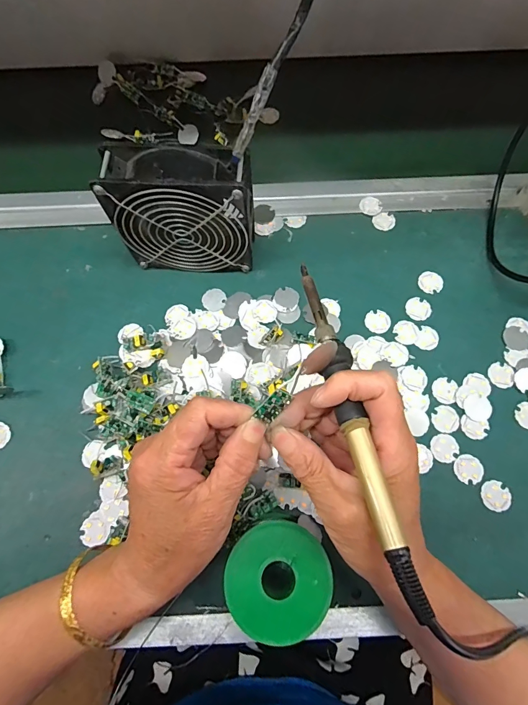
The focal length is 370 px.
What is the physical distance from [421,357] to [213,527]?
0.249 m

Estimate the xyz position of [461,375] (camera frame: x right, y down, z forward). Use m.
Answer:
(0.185, 0.021, 0.345)

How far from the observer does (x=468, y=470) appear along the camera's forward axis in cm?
31.9

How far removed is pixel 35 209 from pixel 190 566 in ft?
1.331

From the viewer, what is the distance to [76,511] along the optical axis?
1.025ft

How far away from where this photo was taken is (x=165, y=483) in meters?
0.195

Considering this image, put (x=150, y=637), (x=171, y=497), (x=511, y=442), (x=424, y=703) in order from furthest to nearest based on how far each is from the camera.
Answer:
(x=424, y=703) → (x=511, y=442) → (x=150, y=637) → (x=171, y=497)

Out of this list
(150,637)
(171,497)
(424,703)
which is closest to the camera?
(171,497)

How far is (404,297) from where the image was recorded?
37.1cm

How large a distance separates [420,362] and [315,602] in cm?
22.2

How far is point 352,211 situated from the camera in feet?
1.316

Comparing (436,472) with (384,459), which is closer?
(384,459)

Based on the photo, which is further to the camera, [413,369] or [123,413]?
[413,369]

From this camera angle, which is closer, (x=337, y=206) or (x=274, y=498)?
(x=274, y=498)

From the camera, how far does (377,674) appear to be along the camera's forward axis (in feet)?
1.223

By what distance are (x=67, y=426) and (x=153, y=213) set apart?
0.201m

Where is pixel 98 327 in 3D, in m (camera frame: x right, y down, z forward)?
(-0.162, -0.025, 0.363)

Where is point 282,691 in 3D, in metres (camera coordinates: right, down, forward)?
(0.019, 0.332, 0.363)

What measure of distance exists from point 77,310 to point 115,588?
0.259 meters

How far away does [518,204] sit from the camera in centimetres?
40.3

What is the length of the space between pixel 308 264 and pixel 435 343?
147 millimetres

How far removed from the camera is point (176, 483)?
199 mm

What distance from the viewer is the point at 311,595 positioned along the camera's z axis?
0.233 m
